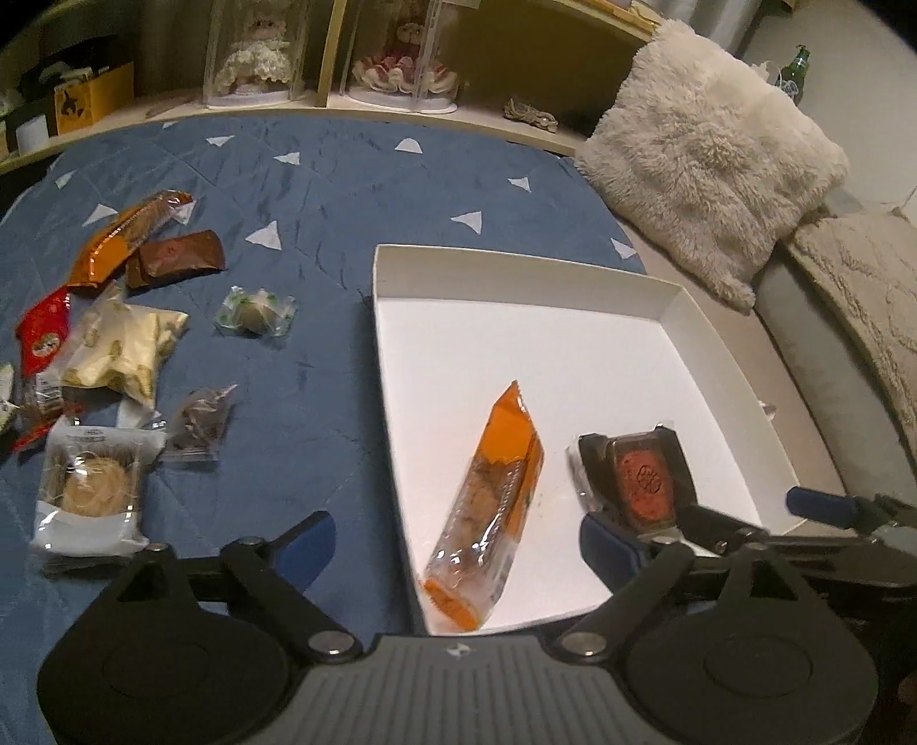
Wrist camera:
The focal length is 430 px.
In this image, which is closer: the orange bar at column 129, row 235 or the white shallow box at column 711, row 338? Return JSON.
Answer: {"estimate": "orange bar"}
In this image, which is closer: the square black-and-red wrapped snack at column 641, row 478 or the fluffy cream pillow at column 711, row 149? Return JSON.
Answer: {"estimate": "square black-and-red wrapped snack"}
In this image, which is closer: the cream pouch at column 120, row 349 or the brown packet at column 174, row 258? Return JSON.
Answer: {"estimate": "cream pouch"}
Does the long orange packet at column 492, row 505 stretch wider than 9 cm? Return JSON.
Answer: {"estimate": false}
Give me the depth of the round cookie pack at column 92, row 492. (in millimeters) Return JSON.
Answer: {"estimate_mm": 165}
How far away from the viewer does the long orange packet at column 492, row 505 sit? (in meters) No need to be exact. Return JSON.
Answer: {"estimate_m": 0.21}
